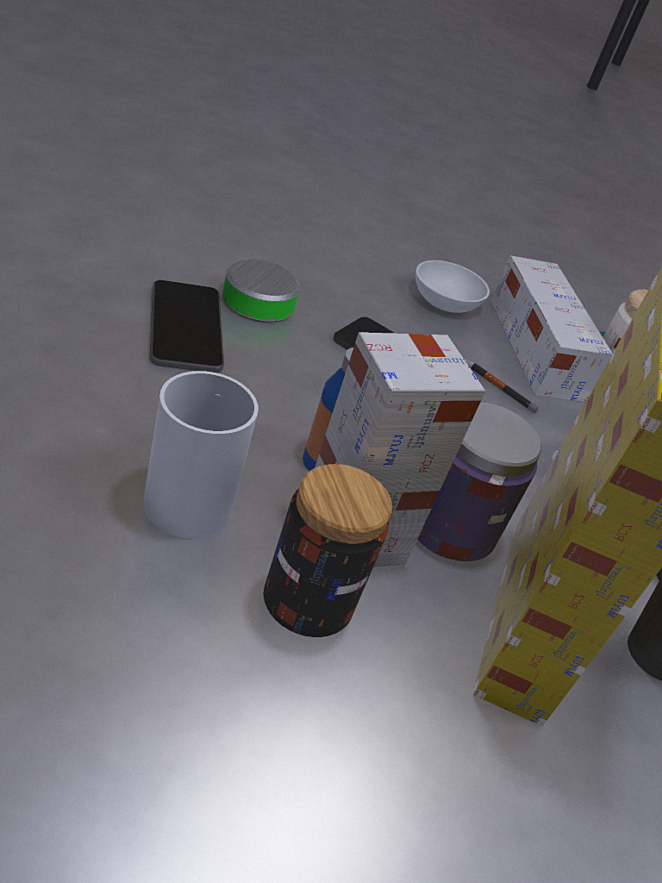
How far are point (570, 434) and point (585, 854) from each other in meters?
0.317

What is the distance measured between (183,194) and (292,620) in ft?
2.351

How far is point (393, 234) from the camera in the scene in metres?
1.219

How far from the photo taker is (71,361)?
821 mm

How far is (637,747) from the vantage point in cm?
64.4

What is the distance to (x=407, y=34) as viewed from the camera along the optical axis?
6.930 ft

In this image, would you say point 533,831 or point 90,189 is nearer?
point 533,831

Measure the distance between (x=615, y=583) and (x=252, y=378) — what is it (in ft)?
1.477

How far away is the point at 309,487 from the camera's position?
590 mm

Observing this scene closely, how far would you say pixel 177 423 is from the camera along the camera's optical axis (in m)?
0.619

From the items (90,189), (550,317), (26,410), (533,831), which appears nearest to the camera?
(533,831)

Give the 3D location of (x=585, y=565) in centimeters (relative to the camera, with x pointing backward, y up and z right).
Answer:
(-54.0, -7.8, 16.2)

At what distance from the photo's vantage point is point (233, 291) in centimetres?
94.4

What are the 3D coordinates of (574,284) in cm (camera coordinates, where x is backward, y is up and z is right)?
(-124.3, 22.8, 35.5)

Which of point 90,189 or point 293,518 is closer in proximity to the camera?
point 293,518

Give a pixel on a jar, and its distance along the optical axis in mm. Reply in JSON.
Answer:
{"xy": [327, 549], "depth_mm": 578}

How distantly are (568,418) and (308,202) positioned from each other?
51.2 cm

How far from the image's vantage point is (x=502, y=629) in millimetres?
635
